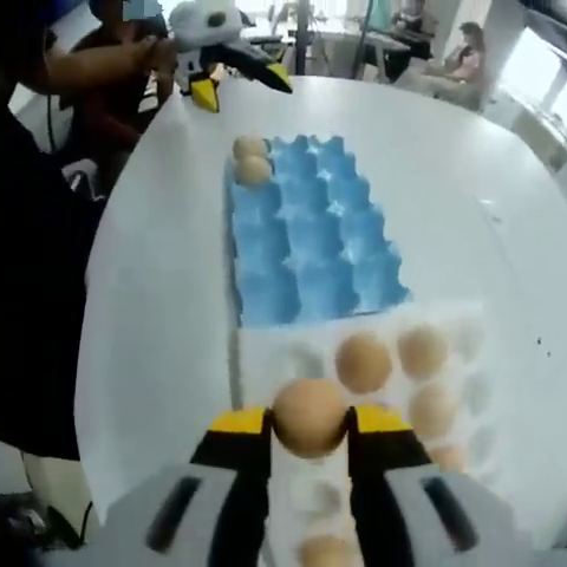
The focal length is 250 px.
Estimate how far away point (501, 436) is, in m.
0.169
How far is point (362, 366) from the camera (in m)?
0.164
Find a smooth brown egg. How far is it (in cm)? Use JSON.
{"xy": [423, 349], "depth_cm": 16.9}
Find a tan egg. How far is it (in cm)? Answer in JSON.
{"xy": [363, 360], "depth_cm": 16.5}
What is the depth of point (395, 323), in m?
0.189
